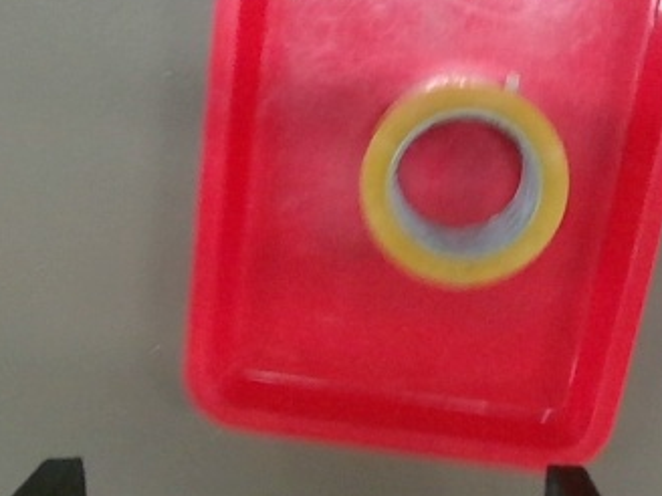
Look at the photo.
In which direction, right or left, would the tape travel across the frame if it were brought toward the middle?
left
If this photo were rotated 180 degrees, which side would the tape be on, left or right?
left
